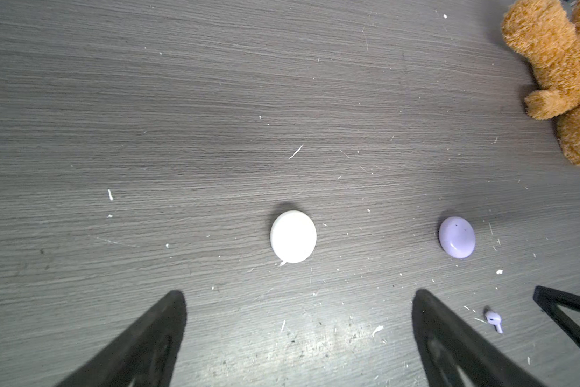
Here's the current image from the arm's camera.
- Does the TCP fall short of the lilac stemmed plastic earbud at (494,318) after 10 inches along its heading? Write 1 for yes and 0 for no.
- 0
- how much to move the arm left or right and up or down so it lines up with the lilac stemmed plastic earbud at (494,318)
Give it in inches.
- 10.4 inches right; 8.4 inches down.
